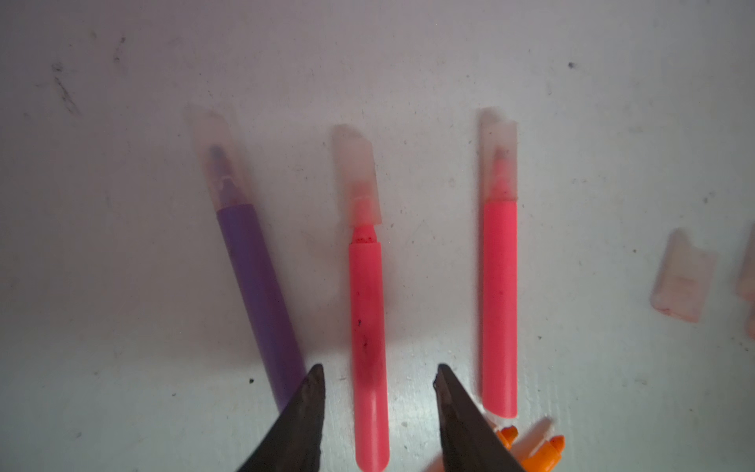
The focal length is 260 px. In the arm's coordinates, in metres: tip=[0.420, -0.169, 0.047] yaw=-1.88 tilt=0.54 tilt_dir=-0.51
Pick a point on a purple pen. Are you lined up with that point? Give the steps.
Purple pen: at (256, 286)
Where the gripper would land: (371, 357)
Offset right in the image ≈ -0.050 m
Offset up in the image ≈ 0.030 m
Image right, in the arm's axes = (cos(yaw), sin(yaw)) = (cos(-1.88), sin(-1.88)) = (-0.304, -0.953)
Image up, in the arm's axes = (-sin(yaw), cos(yaw)) = (0.953, -0.304)
Move = offset right × image right + offset up × image up = -0.050 × (-0.304, -0.953) + 0.030 × (0.953, -0.304) = (0.044, 0.039) m
New position = tip + move = (0.420, -0.169) + (0.044, 0.039) = (0.464, -0.130) m
Distance to move = √(0.044² + 0.039²) = 0.059 m
Lined up (within 0.02 m)? 0.059 ≥ 0.02, so no
